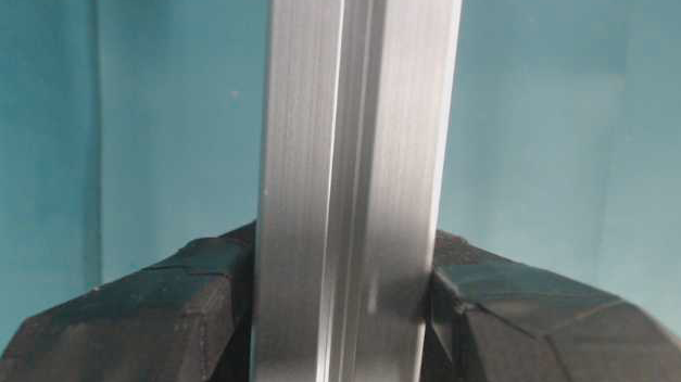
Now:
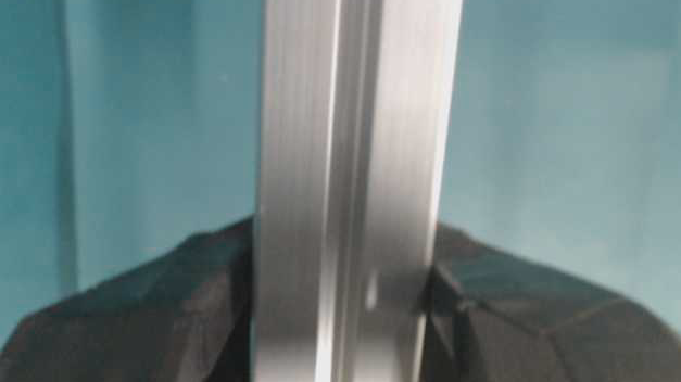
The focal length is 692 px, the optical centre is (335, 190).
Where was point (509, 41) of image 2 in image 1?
[480, 81]
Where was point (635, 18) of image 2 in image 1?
[585, 62]
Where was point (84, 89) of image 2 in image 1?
[119, 118]
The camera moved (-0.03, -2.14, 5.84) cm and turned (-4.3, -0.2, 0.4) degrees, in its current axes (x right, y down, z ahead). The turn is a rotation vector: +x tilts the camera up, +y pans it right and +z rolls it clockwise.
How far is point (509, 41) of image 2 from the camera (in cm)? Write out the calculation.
Same point in image 1: (480, 81)
Lens distortion: small
With the camera's turn undone = (480, 81) rotated by (4.3, 0.2, -0.4) degrees = (484, 26)
Disparity in x = 484 − 509 = -25 px
Pixels from centre = 484 − 335 = 149 px
Depth = (focal length × move right − pixels from centre × move ahead) ÷ disparity = (692 × (-0.03) − 149 × 5.84) ÷ (-25) = (-20.76 − 870.16) ÷ (-25) = -890.92 ÷ (-25) = 35.6 cm
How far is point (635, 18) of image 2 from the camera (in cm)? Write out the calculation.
Same point in image 1: (585, 62)
Lens distortion: small
With the camera's turn undone = (585, 62) rotated by (4.3, 0.2, -0.4) degrees = (591, 5)
Disparity in x = 591 − 635 = -44 px
Pixels from centre = 591 − 335 = 256 px
Depth = (focal length × move right − pixels from centre × move ahead) ÷ disparity = (692 × (-0.03) − 256 × 5.84) ÷ (-44) = (-20.76 − 1495.04) ÷ (-44) = -1515.8 ÷ (-44) = 34.4 cm
